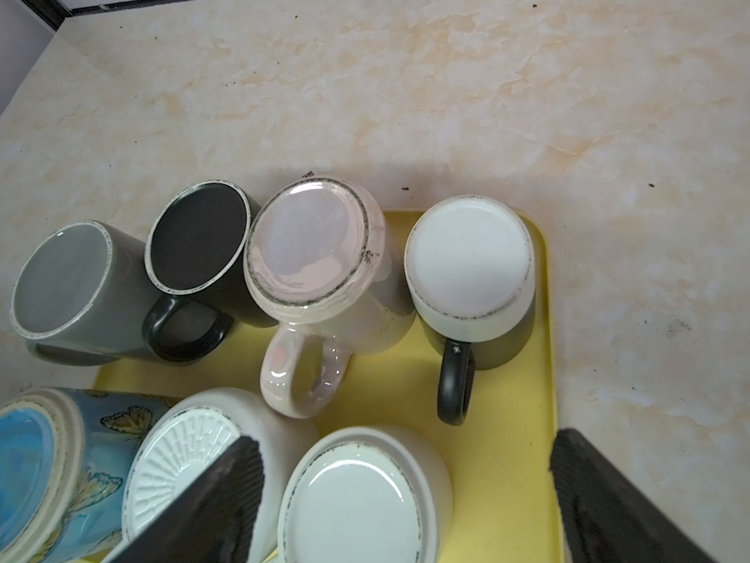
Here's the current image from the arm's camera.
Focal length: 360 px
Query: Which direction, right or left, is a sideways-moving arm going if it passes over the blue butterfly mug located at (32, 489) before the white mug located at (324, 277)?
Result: right
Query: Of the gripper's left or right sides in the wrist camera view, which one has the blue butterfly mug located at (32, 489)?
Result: left
